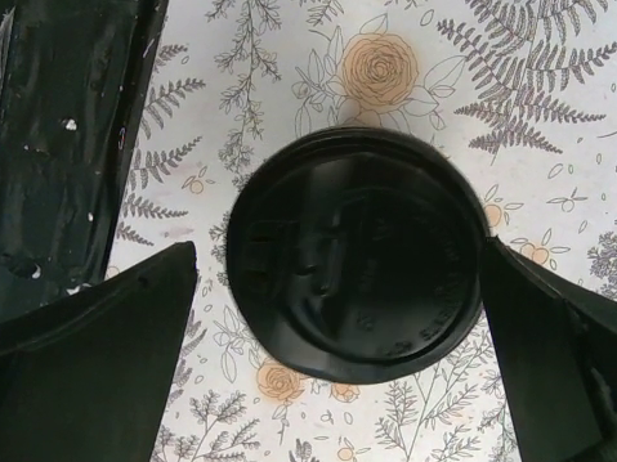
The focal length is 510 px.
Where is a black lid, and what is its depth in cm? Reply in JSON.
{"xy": [357, 233], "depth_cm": 15.0}
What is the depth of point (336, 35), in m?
0.26
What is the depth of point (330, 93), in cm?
26.5
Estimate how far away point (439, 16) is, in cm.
25.5
